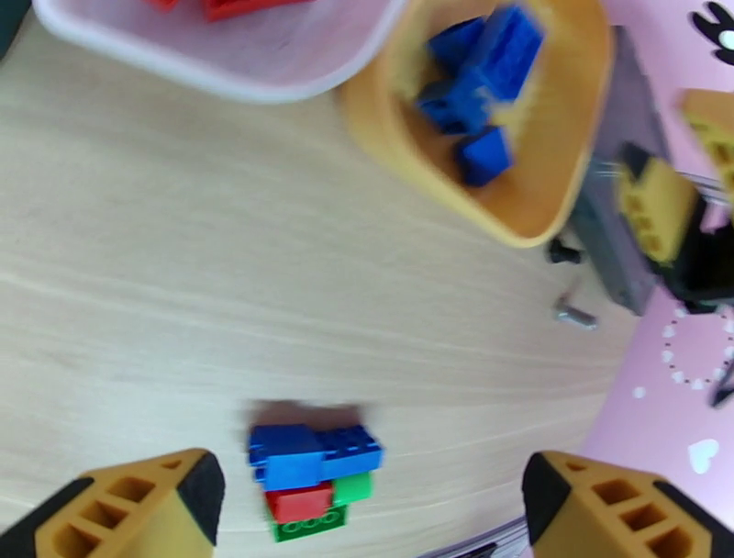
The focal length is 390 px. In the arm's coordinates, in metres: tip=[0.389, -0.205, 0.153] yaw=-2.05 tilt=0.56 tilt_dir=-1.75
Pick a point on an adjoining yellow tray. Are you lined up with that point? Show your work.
Adjoining yellow tray: pixel (551, 123)
Going straight down, the gripper lands at: (240, 304)
Offset right in the picture ≈ 0.220 m
Offset up in the picture ≈ 0.115 m
Picture right, in the arm's axes = (cos(yaw), sin(yaw)) = (cos(-2.05), sin(-2.05)) = (-0.461, -0.887)
Picture up, in the arm's axes = (-sin(yaw), cos(yaw)) = (0.887, -0.461)
Move = offset right × picture right + offset up × picture up = 0.220 × (-0.461, -0.887) + 0.115 × (0.887, -0.461) = (0.001, -0.248) m
Goal = tip + move = (0.389, -0.205) + (0.001, -0.248) = (0.390, -0.453) m
Length of the move = √(0.001² + (-0.248)²) = 0.248 m
Lined up (within 0.02 m)? 0.248 ≥ 0.02, so no
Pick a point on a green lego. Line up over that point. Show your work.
Green lego: pixel (355, 486)
Going straight down, the gripper lands at: (240, 304)
Offset right in the picture ≈ 0.056 m
Offset up in the picture ≈ -0.148 m
Picture right, in the arm's axes = (cos(yaw), sin(yaw)) = (cos(-2.05), sin(-2.05)) = (-0.461, -0.887)
Picture up, in the arm's axes = (-sin(yaw), cos(yaw)) = (0.887, -0.461)
Move = offset right × picture right + offset up × picture up = 0.056 × (-0.461, -0.887) + (-0.148) × (0.887, -0.461) = (-0.157, 0.019) m
Goal = tip + move = (0.389, -0.205) + (-0.157, 0.019) = (0.232, -0.186) m
Length of the move = √((-0.157)² + 0.019²) = 0.158 m
Already lined up (within 0.02 m)? 0.158 ≥ 0.02, so no
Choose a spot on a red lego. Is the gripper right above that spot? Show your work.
Red lego: pixel (302, 504)
Going straight down, the gripper lands at: (240, 304)
Offset right in the picture ≈ 0.012 m
Offset up in the picture ≈ -0.140 m
Picture right, in the arm's axes = (cos(yaw), sin(yaw)) = (cos(-2.05), sin(-2.05)) = (-0.461, -0.887)
Picture up, in the arm's axes = (-sin(yaw), cos(yaw)) = (0.887, -0.461)
Move = offset right × picture right + offset up × picture up = 0.012 × (-0.461, -0.887) + (-0.140) × (0.887, -0.461) = (-0.130, 0.054) m
Goal = tip + move = (0.389, -0.205) + (-0.130, 0.054) = (0.259, -0.151) m
Length of the move = √((-0.130)² + 0.054²) = 0.141 m
Lined up (within 0.02 m)? 0.141 ≥ 0.02, so no
